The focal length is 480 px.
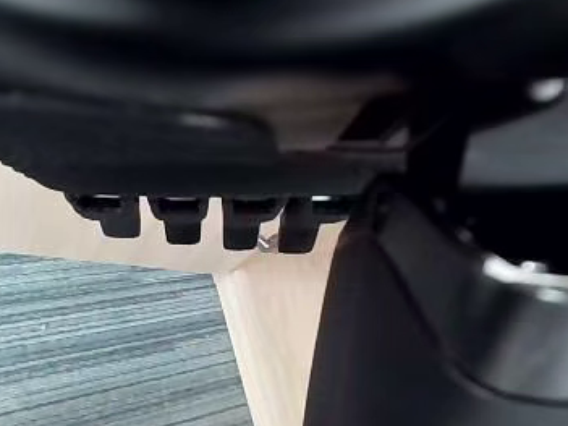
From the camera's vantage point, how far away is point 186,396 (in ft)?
1.97

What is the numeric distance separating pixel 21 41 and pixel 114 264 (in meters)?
0.62

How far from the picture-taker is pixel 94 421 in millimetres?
531

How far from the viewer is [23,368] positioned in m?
0.52

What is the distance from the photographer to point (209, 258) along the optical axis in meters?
0.59

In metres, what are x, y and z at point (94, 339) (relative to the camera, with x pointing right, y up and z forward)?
(-0.241, -0.158, 0.570)

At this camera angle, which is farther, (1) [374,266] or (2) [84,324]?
(2) [84,324]

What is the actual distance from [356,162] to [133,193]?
4.0 centimetres

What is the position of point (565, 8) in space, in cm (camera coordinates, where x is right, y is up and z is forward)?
(2.2, 1.6, 4.5)

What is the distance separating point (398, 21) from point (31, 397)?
60.1 centimetres

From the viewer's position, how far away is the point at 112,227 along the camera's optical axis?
106mm

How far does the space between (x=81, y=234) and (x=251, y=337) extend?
272 millimetres

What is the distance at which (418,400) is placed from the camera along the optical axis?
0.157ft

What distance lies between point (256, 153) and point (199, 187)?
19mm

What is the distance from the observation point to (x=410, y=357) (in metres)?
0.05

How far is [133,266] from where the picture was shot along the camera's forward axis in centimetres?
63.2

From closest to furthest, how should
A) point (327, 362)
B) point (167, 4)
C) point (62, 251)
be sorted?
point (167, 4), point (327, 362), point (62, 251)

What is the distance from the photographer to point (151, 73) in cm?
4.8

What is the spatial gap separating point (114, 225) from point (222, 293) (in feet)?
1.91

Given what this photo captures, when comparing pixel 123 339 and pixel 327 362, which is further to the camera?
pixel 123 339

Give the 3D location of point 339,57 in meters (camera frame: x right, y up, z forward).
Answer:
(0.005, 0.014, 0.048)

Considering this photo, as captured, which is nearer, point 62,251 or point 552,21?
point 552,21

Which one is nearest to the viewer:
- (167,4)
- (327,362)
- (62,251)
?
(167,4)
